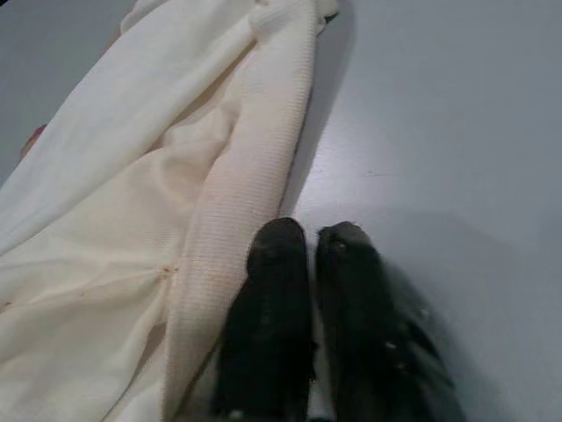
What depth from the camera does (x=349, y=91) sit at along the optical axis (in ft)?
0.403

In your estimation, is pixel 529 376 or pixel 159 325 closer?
pixel 529 376

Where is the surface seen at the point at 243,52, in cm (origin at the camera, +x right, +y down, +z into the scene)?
(-1.6, -6.5, 14.1)

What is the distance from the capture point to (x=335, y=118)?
121 mm

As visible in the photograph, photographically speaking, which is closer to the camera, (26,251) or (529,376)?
(529,376)

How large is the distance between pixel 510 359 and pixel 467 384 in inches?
0.43

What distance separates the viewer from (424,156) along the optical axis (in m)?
0.103

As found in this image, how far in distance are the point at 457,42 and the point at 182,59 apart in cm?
10.8

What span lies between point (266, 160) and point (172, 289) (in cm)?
4.9

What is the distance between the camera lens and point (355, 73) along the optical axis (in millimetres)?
125

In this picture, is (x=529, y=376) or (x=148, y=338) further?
(x=148, y=338)

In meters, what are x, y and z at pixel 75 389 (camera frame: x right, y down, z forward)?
(-0.064, 0.053, 0.108)

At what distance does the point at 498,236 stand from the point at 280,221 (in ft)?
0.187

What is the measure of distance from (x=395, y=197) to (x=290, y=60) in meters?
0.062

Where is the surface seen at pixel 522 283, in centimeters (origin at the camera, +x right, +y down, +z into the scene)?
(5.5, 1.6, 8.1)

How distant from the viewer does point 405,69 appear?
0.382ft

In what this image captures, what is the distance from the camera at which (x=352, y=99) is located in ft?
0.397

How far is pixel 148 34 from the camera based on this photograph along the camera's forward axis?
16.9 cm

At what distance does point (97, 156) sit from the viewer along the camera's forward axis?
0.485 feet

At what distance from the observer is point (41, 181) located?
16.5cm
